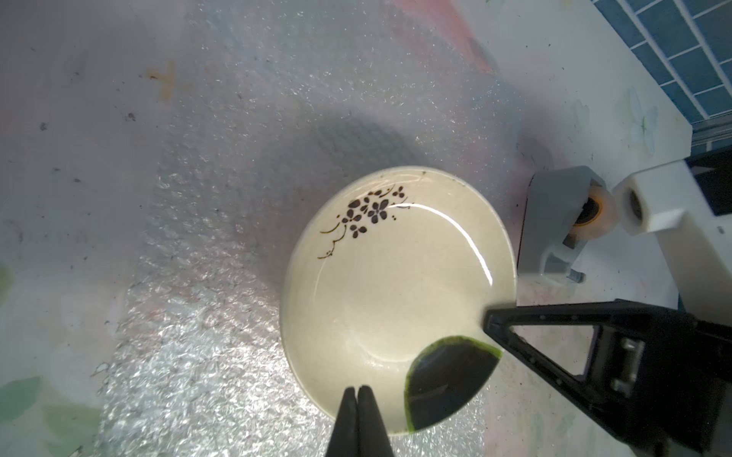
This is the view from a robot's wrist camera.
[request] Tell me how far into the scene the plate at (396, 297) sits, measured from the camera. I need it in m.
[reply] 0.17 metres
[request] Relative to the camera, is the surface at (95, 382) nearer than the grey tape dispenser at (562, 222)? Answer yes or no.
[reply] yes
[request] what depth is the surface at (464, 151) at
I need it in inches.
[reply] 10 inches
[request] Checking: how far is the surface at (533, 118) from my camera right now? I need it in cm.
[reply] 30 centimetres
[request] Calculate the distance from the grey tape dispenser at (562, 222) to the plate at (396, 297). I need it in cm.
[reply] 21 centimetres
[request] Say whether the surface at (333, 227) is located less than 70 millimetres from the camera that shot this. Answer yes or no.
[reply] no
